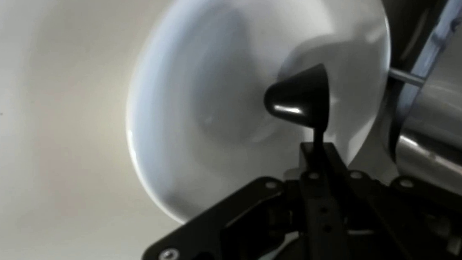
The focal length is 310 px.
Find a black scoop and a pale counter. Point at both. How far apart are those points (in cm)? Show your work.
Black scoop: pixel (300, 101), depth ~ 14.8 cm
Pale counter: pixel (69, 142), depth ~ 12.9 cm
Difference across the image ~ 10.2 cm
Depth difference = 14.8 - 12.9 = 1.9 cm
Total distance = sqrt(difference across the image**2 + depth difference**2) = sqrt(10.2**2 + 1.9**2) = 10.4 cm
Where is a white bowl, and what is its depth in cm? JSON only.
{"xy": [219, 176], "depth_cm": 16.5}
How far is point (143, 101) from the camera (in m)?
0.105
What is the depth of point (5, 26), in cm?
10.2
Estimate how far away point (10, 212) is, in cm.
12.8
